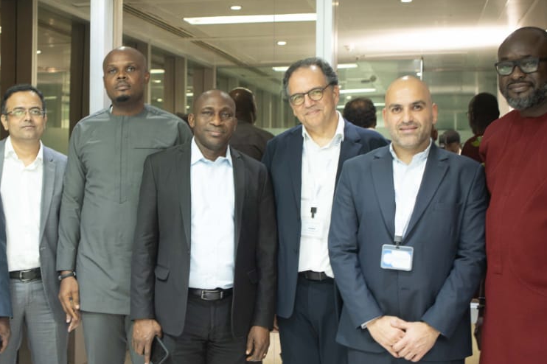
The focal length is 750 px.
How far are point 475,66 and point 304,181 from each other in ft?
5.17

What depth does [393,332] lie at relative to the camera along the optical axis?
2.63 meters

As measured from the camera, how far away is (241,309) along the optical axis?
2.93m

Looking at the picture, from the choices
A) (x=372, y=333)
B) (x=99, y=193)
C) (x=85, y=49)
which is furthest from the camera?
(x=85, y=49)

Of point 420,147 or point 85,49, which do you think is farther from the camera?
point 85,49

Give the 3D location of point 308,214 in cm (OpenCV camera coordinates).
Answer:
(14, 13, 299)

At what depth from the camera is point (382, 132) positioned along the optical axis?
4.43m

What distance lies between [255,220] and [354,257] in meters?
0.46

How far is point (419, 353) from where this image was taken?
8.63 ft

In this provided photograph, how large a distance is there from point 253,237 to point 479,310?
2.91 feet

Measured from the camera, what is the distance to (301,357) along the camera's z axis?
9.88ft

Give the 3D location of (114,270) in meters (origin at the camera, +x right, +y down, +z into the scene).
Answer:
(-0.68, 0.38, 3.17)

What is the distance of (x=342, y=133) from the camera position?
10.2 feet

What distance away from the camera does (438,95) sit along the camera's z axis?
414cm

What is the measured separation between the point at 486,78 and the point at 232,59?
4.56 ft

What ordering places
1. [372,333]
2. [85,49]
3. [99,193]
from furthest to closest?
[85,49] > [99,193] > [372,333]

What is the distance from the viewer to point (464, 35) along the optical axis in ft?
13.6

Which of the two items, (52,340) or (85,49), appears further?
(85,49)

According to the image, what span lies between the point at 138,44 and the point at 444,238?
2.56m

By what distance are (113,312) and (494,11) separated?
260 centimetres

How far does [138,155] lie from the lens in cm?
321

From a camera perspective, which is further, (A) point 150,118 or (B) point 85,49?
(B) point 85,49

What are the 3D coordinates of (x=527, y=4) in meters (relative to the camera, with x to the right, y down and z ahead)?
(1.38, -0.97, 4.21)
